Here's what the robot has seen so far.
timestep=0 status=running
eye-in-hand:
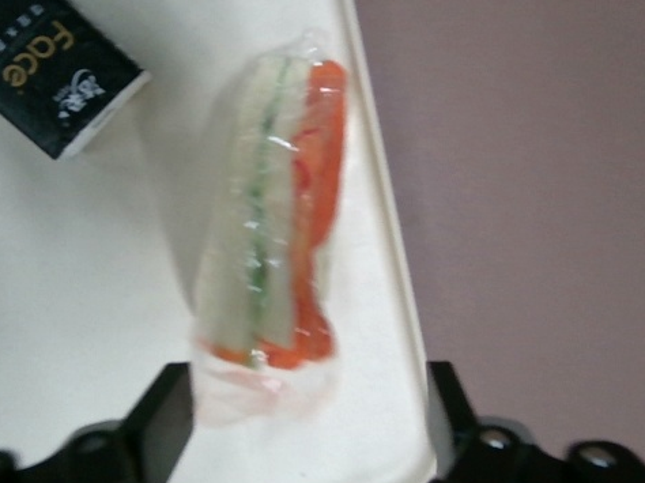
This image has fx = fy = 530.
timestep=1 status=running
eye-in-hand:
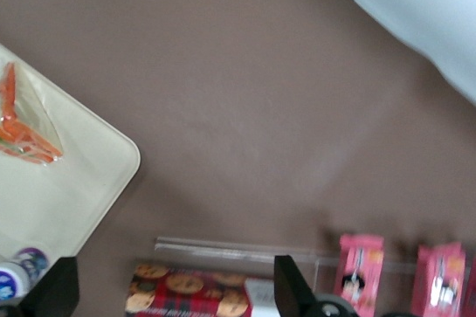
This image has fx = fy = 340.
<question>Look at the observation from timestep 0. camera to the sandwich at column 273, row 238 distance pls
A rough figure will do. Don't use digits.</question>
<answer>Twenty centimetres</answer>
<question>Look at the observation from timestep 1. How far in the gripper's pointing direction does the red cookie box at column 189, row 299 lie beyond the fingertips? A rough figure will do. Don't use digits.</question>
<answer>Twenty-one centimetres</answer>
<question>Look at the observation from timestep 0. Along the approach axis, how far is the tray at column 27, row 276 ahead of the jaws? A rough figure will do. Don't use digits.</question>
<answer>Ten centimetres</answer>
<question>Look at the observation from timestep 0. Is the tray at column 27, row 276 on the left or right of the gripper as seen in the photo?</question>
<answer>Left</answer>
